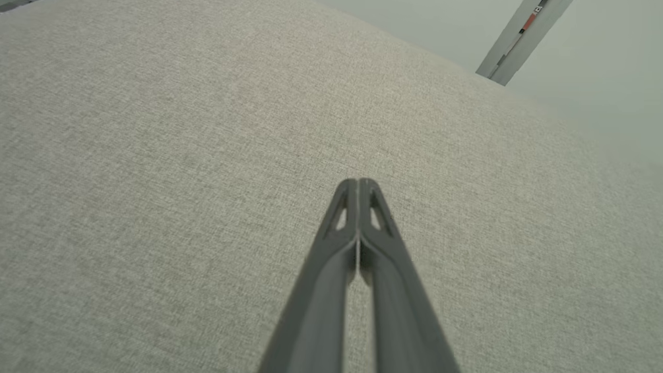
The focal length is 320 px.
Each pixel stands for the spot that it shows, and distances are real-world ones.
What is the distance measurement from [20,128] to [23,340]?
11.0cm

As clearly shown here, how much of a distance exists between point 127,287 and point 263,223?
0.214 feet

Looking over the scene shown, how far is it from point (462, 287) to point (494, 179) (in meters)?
0.108

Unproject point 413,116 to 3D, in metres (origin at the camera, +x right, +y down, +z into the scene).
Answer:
(0.072, -0.060, 0.273)

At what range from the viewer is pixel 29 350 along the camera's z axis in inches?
4.78

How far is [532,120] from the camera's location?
0.348 m

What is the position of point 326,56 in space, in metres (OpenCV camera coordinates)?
(-0.005, -0.123, 0.298)

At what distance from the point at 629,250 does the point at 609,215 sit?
0.115ft

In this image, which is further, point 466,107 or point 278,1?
point 278,1

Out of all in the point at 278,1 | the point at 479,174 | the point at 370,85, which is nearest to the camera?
the point at 479,174

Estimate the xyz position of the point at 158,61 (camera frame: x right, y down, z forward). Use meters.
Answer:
(-0.123, -0.089, 0.229)

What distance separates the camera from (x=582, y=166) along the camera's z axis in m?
0.310

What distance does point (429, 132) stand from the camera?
0.265 meters

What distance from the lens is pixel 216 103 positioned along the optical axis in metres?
0.217

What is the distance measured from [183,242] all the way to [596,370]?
23.9cm

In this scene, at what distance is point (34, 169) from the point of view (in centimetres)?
15.8

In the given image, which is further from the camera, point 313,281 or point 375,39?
point 375,39

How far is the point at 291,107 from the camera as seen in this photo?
0.235 m

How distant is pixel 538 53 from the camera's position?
0.637 metres

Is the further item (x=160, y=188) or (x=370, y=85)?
(x=370, y=85)

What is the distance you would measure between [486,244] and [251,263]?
14.8 cm

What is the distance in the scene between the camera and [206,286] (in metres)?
0.150

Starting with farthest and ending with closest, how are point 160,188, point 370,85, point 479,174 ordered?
point 370,85, point 479,174, point 160,188
